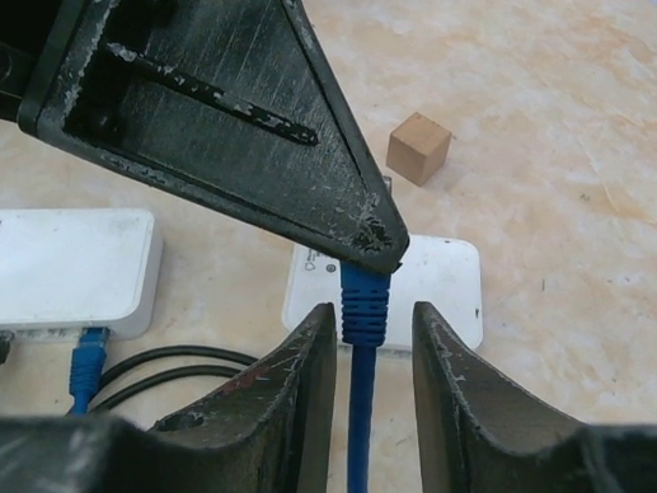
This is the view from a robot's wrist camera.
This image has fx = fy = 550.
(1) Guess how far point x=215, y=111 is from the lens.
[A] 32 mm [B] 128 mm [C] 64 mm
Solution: B
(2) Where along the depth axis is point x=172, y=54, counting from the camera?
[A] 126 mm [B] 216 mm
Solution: A
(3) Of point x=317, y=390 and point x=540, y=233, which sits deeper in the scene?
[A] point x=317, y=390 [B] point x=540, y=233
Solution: B
